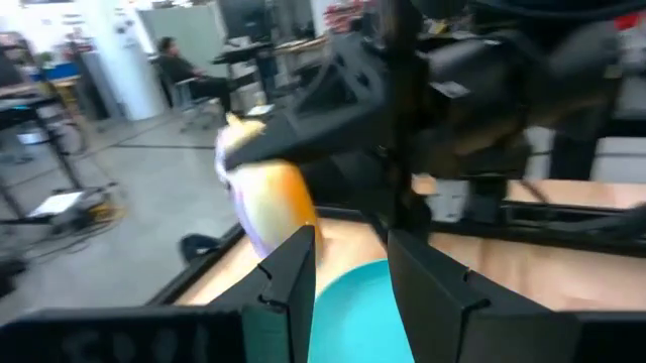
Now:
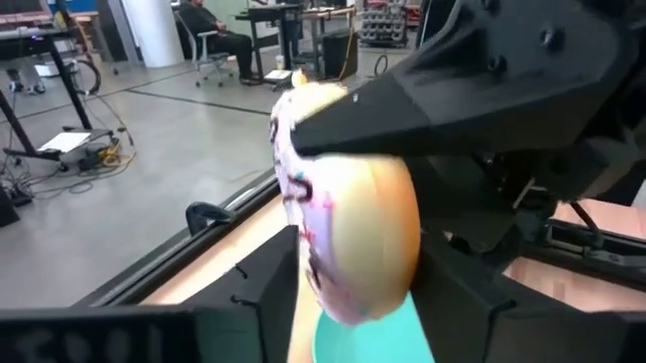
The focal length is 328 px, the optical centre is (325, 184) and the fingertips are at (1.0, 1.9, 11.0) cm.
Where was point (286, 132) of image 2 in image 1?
[220, 160]
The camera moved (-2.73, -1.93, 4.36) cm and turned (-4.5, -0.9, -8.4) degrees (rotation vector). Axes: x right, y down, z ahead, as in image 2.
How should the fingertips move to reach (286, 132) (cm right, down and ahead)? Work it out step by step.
In image 1: (220, 160)
Lens distortion: small
Without the rotation = (220, 160) rotated by (4.5, 0.9, 8.4) degrees = (231, 119)
Shift in x = 231 − 286 = -55 px
Pixels from centre = 231 − 325 = -94 px
Depth = (focal length × move right − pixels from centre × move ahead) / shift = (328 × (-2.73) − (-94) × 4.36) / (-55) = (-895.44 − (-409.84)) / (-55) = -485.6 / (-55) = 8.8 cm
Right of the camera = (x − centre x) × depth / focal length = (286 − 325) × 8.8 / 328 = -1.0 cm
Down from the camera = (y − centre y) × depth / focal length = (132 − 184) × 8.8 / 328 = -1.4 cm
Offset = (right, down, depth) − fingertips = (-1.0, -1.4, 8.8) − (1.0, 1.9, 11.0) = (-2.0, -3.3, -2.2) cm
Would the fingertips close on that exact spot? no
